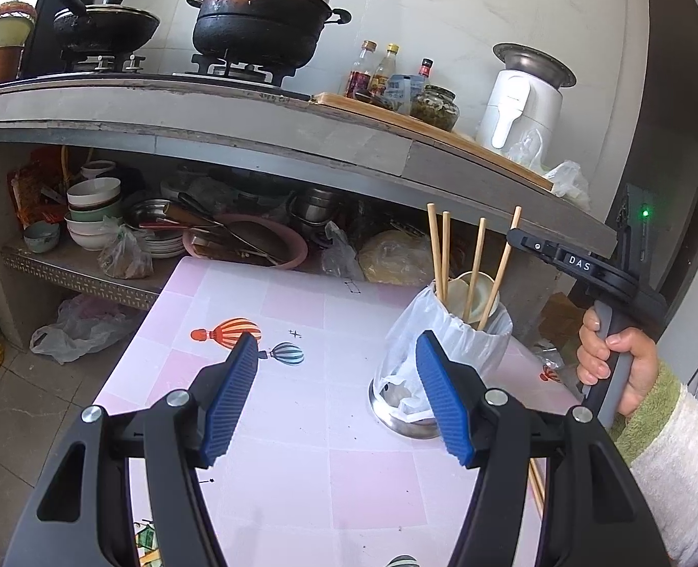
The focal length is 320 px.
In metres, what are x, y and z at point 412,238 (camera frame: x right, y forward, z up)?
(0.146, 0.701, 0.103)

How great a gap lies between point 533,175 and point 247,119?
18.50 inches

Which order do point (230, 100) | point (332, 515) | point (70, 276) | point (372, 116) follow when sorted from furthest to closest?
point (70, 276)
point (372, 116)
point (230, 100)
point (332, 515)

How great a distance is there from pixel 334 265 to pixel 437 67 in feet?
2.35

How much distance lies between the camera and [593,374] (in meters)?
0.22

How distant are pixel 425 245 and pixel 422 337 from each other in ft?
1.92

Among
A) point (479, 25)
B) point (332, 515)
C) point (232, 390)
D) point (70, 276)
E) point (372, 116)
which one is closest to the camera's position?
point (232, 390)

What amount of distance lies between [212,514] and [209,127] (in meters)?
0.43

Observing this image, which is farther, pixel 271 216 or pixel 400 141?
pixel 271 216

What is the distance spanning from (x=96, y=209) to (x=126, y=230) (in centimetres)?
10.8

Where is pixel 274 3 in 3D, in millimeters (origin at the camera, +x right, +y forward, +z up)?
(-126, 372, 486)

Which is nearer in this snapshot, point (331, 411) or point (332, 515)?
point (332, 515)

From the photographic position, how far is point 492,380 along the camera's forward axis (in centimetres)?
46.6

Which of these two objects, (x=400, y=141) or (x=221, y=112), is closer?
(x=221, y=112)

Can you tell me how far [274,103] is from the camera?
0.34 m

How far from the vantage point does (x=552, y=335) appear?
3.439 feet

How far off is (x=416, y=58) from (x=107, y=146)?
34.38 inches

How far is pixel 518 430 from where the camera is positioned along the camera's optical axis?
6.6 centimetres

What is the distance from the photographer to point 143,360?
0.30 meters

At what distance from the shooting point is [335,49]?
735mm

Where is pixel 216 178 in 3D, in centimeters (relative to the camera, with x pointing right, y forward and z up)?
(-36.2, 76.8, 28.2)

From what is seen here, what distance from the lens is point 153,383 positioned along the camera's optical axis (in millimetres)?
286

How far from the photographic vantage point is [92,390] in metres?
0.61
